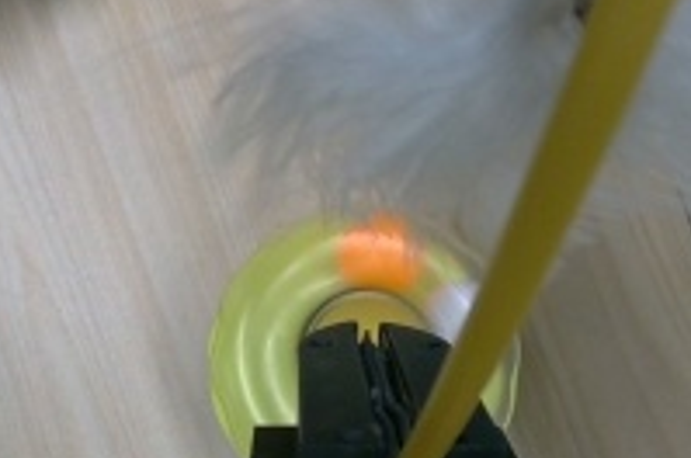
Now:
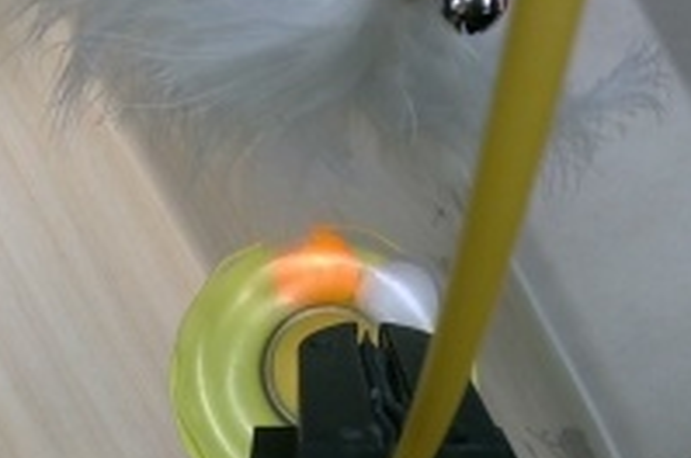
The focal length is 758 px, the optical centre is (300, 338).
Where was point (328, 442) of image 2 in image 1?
on the gripper
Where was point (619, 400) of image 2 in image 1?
out of view
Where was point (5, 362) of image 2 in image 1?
out of view
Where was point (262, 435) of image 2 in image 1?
on the gripper
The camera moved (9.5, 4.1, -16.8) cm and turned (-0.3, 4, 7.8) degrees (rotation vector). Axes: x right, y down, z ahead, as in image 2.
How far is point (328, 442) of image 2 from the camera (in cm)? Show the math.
In image 1: it moves with the camera, so can't triangulate
Depth by eye ≈ 8.5 cm
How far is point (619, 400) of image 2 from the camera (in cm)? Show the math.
In image 1: out of view, so can't triangulate
Depth by eye ≈ 43.5 cm
